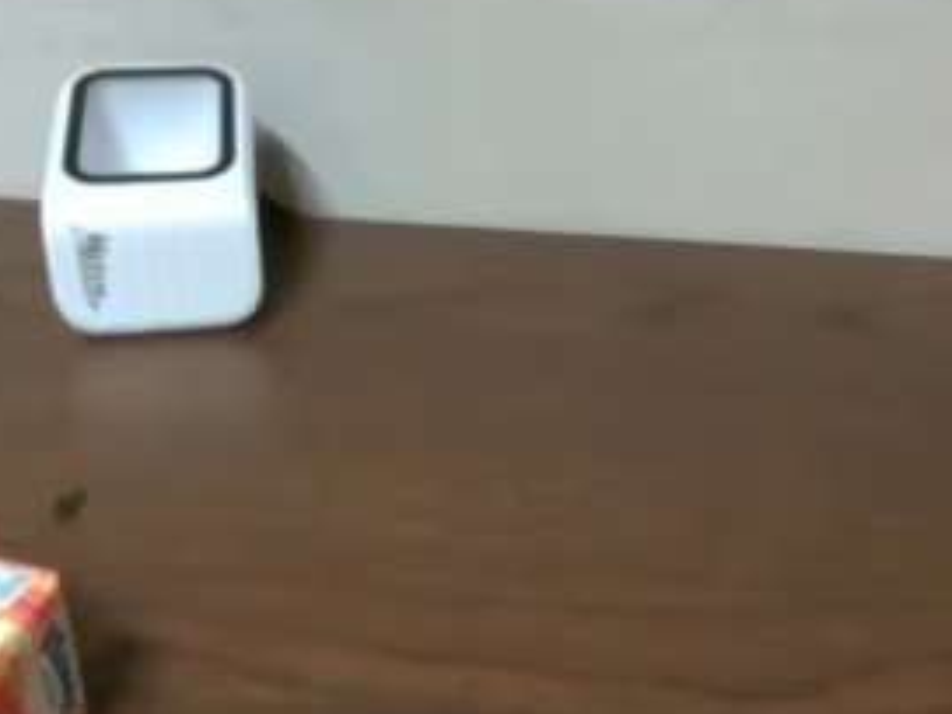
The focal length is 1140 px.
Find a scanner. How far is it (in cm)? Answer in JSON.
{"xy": [148, 197], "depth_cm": 47.6}
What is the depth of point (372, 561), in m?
0.374
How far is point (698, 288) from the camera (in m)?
0.565
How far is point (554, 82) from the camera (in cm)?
57.6
